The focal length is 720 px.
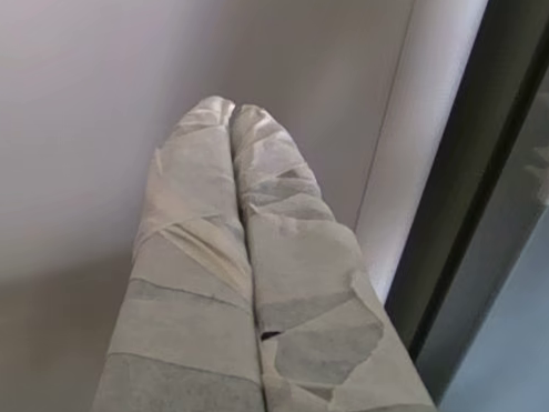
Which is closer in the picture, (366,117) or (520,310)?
(366,117)

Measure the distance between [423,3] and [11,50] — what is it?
0.275m

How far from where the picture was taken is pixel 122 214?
0.479m

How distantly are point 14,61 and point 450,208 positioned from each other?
1.483ft

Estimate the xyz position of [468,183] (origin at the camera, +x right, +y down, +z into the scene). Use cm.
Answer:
(16.1, -2.0, 66.2)

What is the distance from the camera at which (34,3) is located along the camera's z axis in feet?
1.114

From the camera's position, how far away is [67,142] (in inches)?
16.17

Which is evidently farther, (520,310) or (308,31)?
(520,310)

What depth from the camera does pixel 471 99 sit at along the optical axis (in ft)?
2.039

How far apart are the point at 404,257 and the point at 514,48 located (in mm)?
282

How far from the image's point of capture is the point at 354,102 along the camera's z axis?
52.8 centimetres

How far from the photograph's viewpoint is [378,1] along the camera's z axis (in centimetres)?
47.0

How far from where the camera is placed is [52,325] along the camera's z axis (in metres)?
0.521

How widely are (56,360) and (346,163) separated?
272mm

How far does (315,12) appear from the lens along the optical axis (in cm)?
44.7

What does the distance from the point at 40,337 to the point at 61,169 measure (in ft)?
0.533

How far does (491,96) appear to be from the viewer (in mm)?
603

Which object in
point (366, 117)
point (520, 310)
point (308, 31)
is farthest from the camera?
point (520, 310)

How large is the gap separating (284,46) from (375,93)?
10.8 centimetres

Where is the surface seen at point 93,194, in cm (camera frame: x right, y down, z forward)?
(-11.7, -0.7, 45.2)

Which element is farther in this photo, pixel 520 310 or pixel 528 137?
pixel 520 310

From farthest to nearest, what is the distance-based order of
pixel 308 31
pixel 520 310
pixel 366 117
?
pixel 520 310 > pixel 366 117 > pixel 308 31

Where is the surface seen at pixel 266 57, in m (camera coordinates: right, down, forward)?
(-0.008, -0.091, 0.450)
